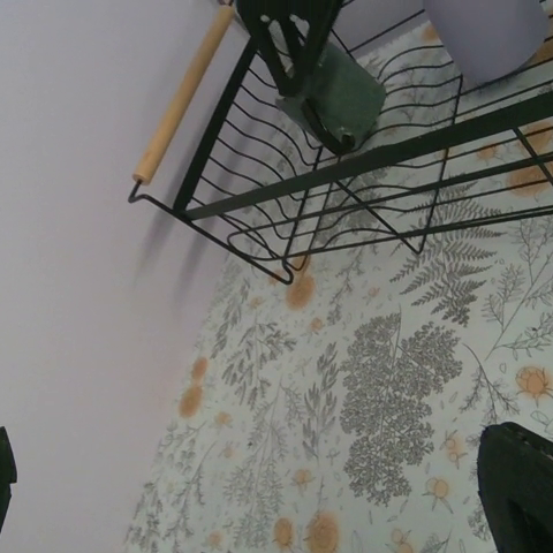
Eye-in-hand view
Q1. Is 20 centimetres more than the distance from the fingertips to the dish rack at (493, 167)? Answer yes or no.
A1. no

